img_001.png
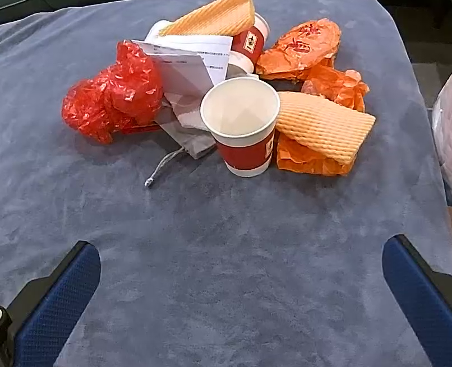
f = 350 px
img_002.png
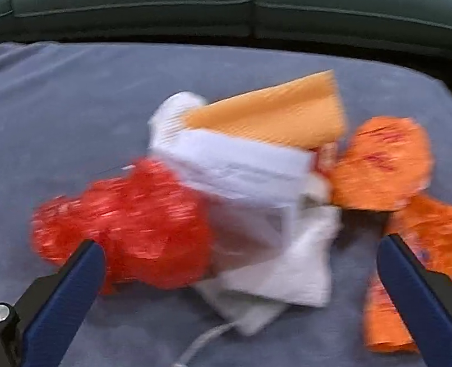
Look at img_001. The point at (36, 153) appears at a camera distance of 16.1 inches.
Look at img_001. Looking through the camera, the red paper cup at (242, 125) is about 11.3 inches away.
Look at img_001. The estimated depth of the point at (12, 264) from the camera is 13.3 inches.
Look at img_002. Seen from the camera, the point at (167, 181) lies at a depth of 7.6 inches.
